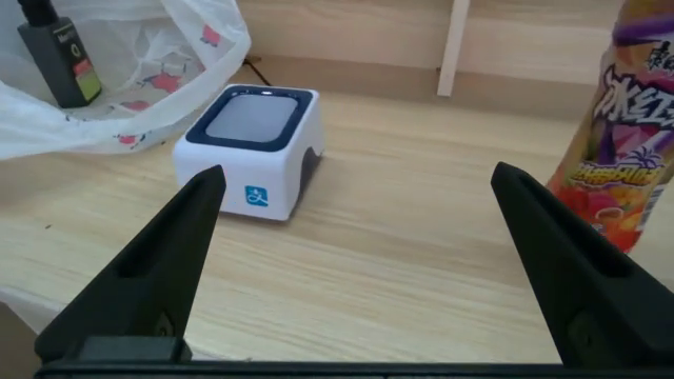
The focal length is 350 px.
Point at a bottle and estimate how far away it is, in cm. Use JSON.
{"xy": [50, 36], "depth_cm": 42.7}
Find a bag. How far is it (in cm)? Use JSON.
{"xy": [166, 46], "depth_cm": 55.3}
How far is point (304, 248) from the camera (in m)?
0.270
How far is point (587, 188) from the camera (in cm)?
21.7
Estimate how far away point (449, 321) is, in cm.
22.2
